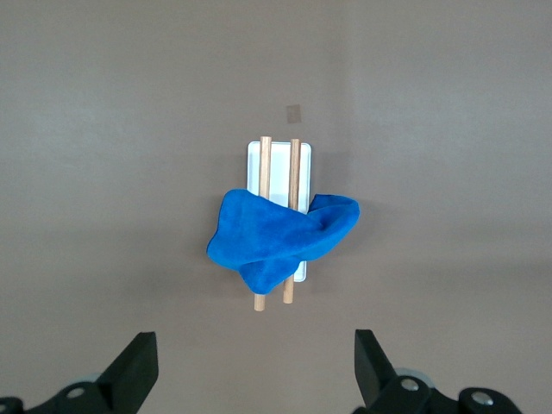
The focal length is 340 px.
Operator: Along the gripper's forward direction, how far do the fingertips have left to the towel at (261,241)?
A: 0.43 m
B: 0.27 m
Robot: B
